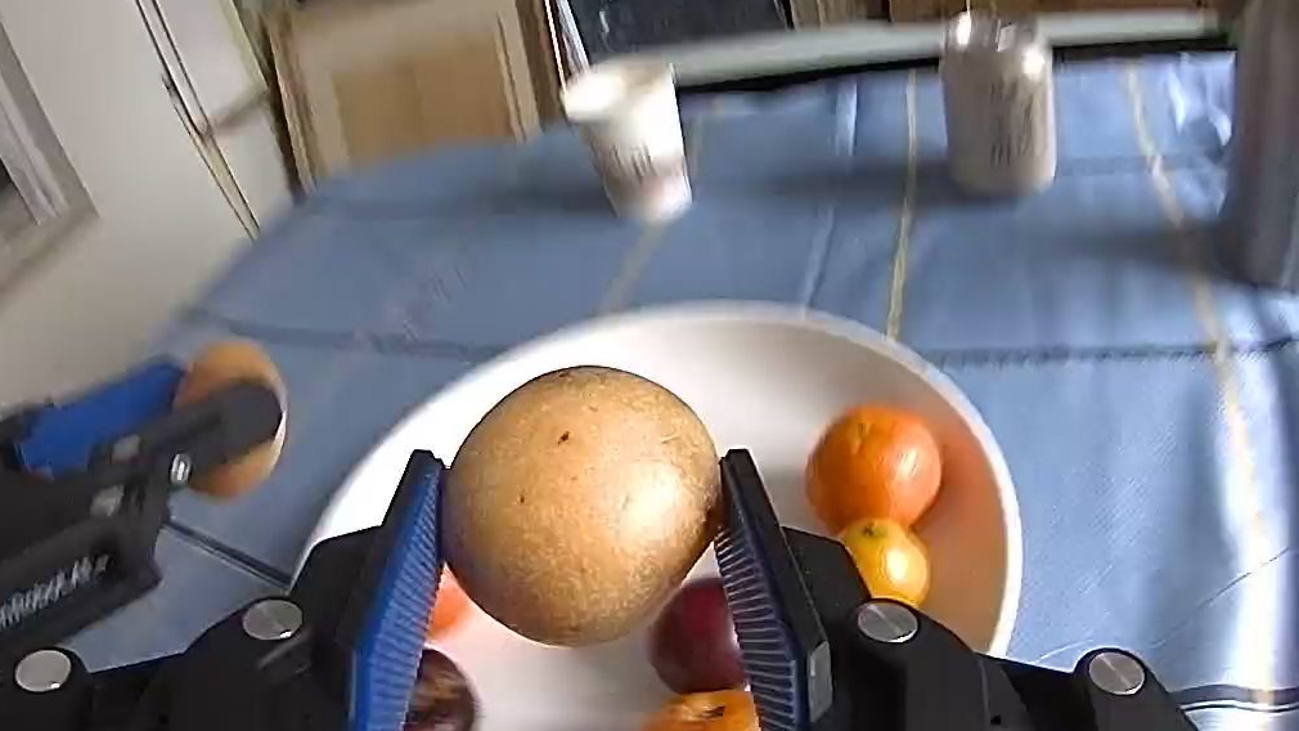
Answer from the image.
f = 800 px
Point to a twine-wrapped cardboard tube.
no twine-wrapped cardboard tube in view
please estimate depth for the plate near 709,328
34.8 centimeters
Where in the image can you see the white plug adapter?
no white plug adapter in this image
